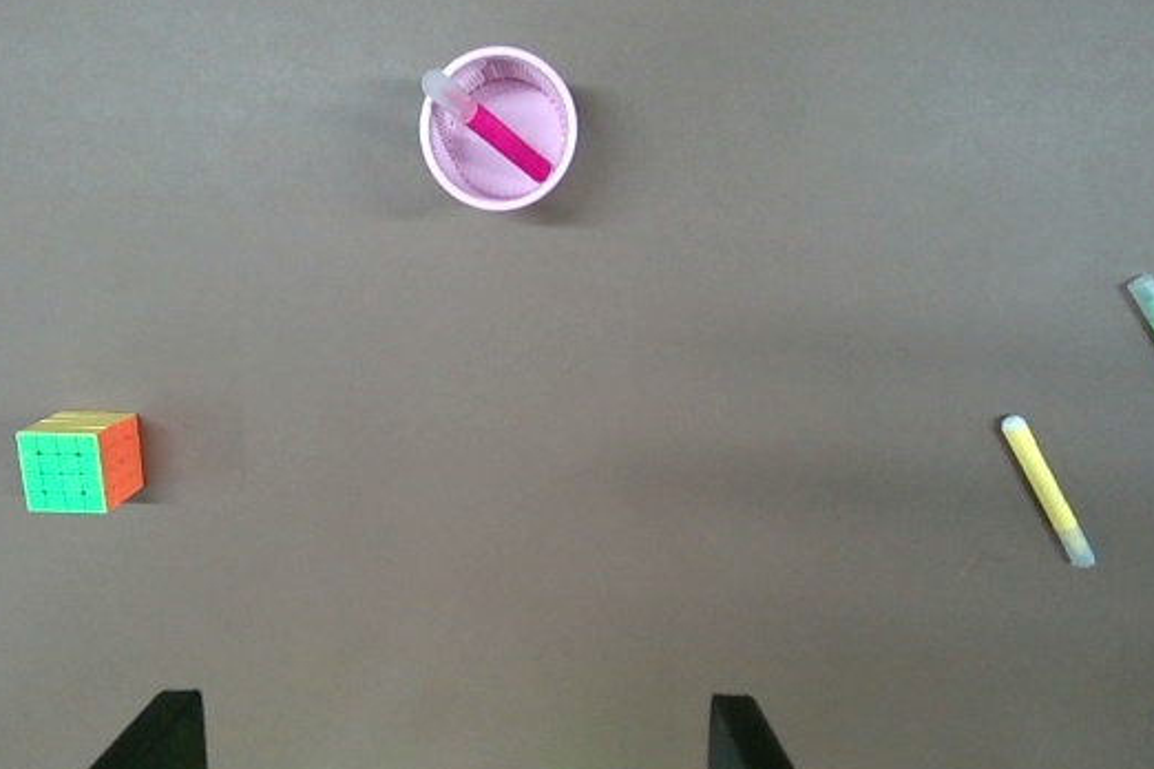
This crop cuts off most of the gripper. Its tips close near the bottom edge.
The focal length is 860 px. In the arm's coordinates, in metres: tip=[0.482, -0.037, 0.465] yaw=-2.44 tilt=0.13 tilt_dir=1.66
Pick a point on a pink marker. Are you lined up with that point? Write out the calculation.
Pink marker: pixel (438, 82)
Going straight down, the gripper lands at: (545, 381)
Offset right in the image ≈ -0.050 m
Offset up in the image ≈ 0.184 m
Image right, in the arm's axes = (cos(yaw), sin(yaw)) = (cos(-2.44), sin(-2.44)) = (-0.764, -0.645)
Image up, in the arm's axes = (-sin(yaw), cos(yaw)) = (0.645, -0.764)
Move = offset right · image right + offset up · image up = -0.050 · (-0.764, -0.645) + 0.184 · (0.645, -0.764) = (0.157, -0.108) m
Target = tip + move = (0.482, -0.037) + (0.157, -0.108) = (0.639, -0.145) m
Distance to move = √(0.157² + (-0.108)²) = 0.191 m
Lined up (within 0.02 m)? 0.191 ≥ 0.02, so no
